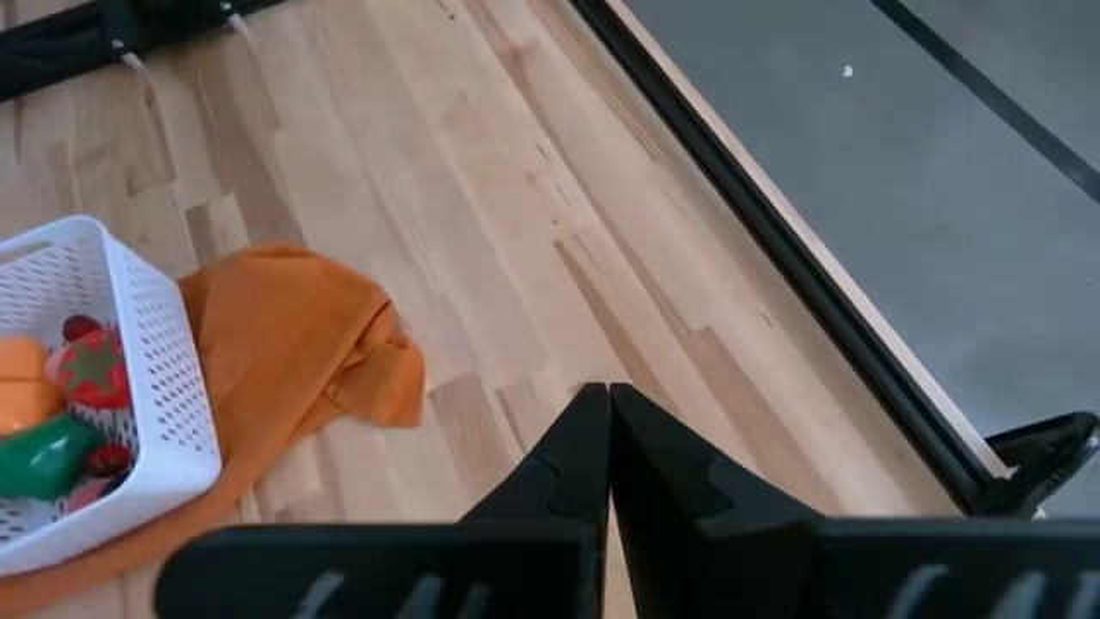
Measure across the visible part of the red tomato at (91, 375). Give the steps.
Real size ≈ 4.7 cm
Edges: (85, 336), (96, 406)
Size in pixels = sqrt((96 - 85)^2 + (406 - 336)^2) = 71 px
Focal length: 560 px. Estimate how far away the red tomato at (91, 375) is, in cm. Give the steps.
Distance from the camera = focal length * real size / size in pixels = 560 * 4.7 / 71 = 37.1 cm
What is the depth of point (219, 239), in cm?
46.6
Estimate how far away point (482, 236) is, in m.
0.454
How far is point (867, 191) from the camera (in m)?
1.474
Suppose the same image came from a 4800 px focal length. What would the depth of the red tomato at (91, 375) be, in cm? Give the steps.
Distance from the camera = focal length * real size / size in pixels = 4800 * 4.7 / 71 = 317.7 cm
